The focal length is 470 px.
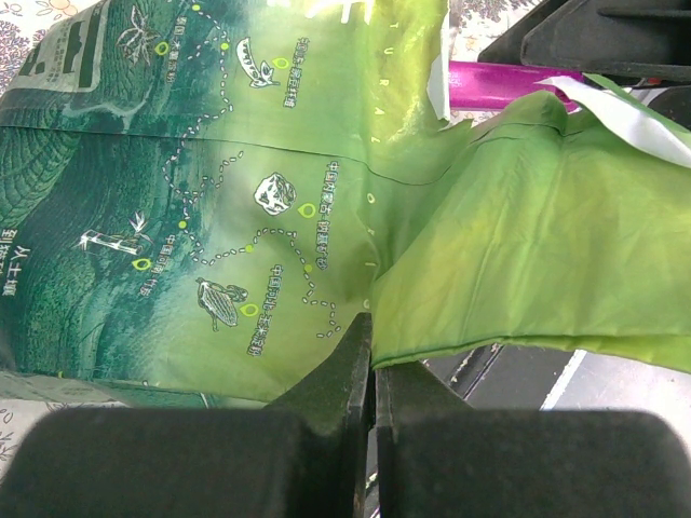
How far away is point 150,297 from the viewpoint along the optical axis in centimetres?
15.4

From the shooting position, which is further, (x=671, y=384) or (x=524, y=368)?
(x=671, y=384)

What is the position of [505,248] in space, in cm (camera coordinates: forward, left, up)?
(11.7, -4.1, 0.3)

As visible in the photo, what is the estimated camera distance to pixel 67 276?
0.516 feet

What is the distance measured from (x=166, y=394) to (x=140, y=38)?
132mm

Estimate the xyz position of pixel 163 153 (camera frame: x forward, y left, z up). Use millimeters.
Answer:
(168, 63, 37)

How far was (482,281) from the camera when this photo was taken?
114mm

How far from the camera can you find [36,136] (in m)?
0.176

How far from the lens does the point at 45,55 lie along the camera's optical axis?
0.189 meters

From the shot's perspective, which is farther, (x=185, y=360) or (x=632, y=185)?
(x=185, y=360)

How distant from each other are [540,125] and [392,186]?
55 mm

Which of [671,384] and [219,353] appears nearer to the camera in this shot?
[219,353]

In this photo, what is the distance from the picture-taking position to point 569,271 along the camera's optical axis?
0.111 m

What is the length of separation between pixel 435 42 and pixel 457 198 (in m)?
0.094

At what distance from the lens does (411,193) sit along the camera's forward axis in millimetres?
168

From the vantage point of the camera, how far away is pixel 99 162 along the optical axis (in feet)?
0.556

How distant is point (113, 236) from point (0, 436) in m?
0.162
